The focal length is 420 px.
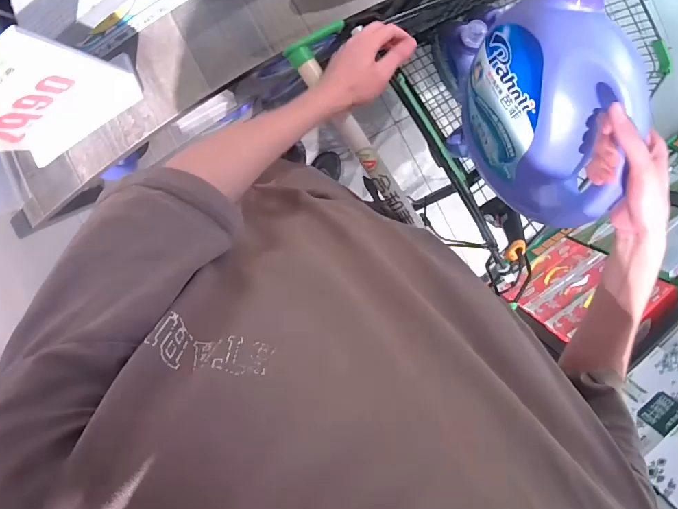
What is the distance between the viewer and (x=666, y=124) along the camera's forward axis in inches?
56.01

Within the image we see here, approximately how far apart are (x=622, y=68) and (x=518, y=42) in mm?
107

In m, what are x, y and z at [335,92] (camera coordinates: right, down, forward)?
(-0.006, -0.173, 0.433)

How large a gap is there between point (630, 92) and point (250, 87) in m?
0.809

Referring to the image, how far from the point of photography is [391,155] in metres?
1.458

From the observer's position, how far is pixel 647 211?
276 millimetres

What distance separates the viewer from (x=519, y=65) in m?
0.343

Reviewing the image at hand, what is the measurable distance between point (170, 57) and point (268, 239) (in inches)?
14.84

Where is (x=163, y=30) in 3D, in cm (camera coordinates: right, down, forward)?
(-27.2, -32.3, 52.7)

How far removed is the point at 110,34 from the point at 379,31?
0.379m

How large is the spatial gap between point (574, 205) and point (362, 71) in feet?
0.881

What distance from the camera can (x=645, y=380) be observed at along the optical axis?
0.753 m

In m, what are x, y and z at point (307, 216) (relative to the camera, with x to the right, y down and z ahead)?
(-0.031, -0.036, 0.415)

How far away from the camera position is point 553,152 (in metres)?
0.357

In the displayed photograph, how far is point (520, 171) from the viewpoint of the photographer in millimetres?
398

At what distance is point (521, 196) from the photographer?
16.16 inches

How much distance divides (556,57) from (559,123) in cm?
6.5

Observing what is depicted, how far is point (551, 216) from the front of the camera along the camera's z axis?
39.1cm
